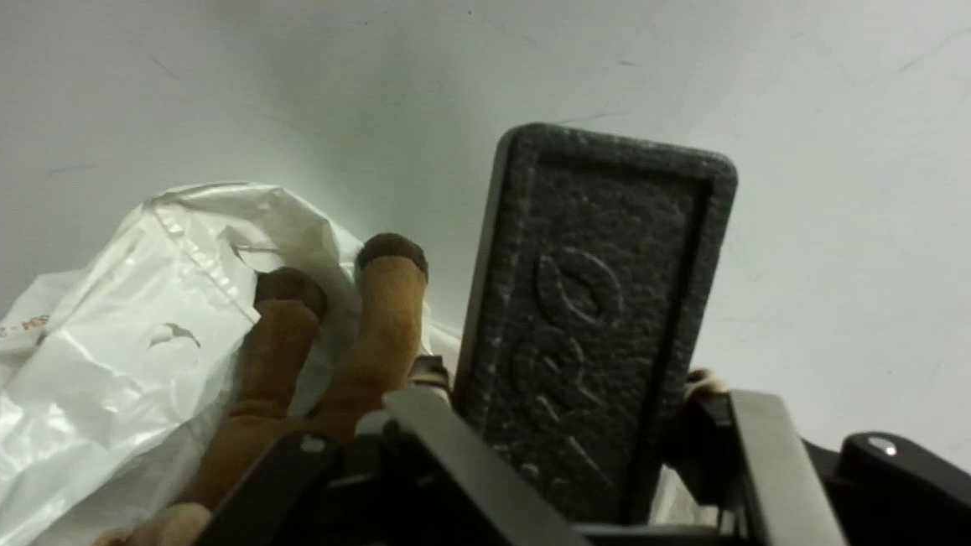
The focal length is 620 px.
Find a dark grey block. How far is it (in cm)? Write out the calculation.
Pixel: (611, 204)
Edge pixels: (470, 304), (693, 346)
Apparent size = √((693 - 470)² + (346 - 304)²) = 227 px
True size ≈ 5.0 cm
Depth = focal length · true size / apparent size = 620 · 5.0 / 227 = 13.7 cm
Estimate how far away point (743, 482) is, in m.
0.11
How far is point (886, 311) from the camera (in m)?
0.30
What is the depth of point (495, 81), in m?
0.28
